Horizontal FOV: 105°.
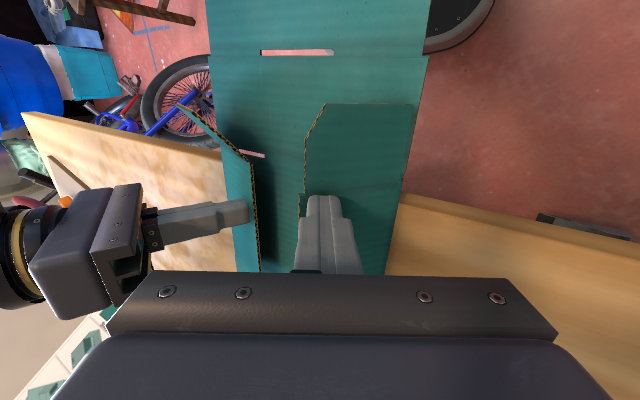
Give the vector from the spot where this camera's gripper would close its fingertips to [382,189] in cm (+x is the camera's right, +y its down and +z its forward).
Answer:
(4.3, -1.3, 1.6)

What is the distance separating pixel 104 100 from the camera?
80.31 inches

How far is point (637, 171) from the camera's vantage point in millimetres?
712

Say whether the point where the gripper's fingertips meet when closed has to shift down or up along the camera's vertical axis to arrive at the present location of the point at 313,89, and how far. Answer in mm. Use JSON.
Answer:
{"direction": "up", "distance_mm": 91}

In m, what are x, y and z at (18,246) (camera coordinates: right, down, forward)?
(-0.184, 0.028, 0.151)

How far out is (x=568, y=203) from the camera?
81.5 cm

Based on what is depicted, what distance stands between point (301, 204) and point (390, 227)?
82 mm

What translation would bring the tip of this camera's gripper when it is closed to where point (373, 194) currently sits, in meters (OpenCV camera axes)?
(0.036, -0.010, 0.015)

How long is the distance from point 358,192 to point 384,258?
0.246ft

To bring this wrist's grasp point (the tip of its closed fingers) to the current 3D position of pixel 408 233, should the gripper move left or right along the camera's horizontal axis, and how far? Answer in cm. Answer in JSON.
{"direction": "right", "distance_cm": 6.9}

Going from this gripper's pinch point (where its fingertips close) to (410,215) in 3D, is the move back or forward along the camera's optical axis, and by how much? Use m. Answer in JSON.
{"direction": "forward", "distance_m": 0.029}

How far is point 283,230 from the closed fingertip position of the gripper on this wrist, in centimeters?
11.4

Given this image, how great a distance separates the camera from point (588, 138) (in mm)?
737

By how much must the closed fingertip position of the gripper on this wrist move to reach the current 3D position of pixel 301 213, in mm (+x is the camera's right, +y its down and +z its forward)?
(-14, 3, -1)

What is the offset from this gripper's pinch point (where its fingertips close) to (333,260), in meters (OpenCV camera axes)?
(0.003, 0.019, -0.062)

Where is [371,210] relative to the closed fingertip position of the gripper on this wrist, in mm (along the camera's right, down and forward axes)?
(36, 2, 21)

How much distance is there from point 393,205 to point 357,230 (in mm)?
34

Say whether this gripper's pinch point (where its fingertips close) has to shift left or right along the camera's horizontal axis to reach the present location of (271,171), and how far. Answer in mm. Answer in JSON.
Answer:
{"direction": "left", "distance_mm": 50}

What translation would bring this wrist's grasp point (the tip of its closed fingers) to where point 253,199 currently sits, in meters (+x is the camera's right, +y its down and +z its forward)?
(-0.063, -0.006, 0.062)

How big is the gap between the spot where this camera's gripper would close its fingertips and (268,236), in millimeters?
139
